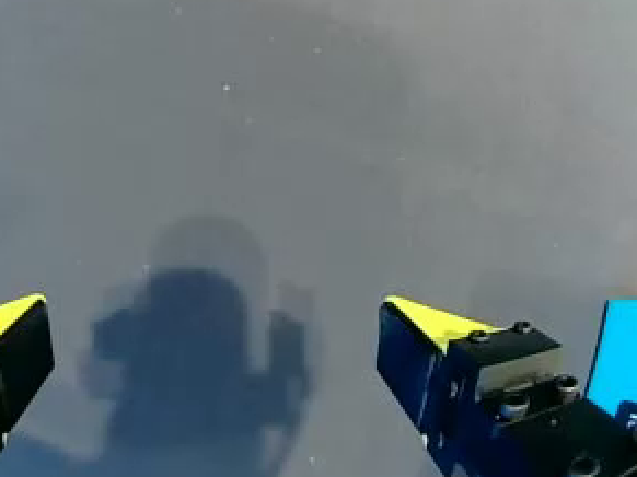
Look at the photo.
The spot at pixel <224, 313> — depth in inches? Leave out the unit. 10.9
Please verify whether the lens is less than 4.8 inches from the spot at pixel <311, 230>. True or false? false
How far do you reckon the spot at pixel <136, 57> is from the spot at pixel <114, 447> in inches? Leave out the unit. 10.3
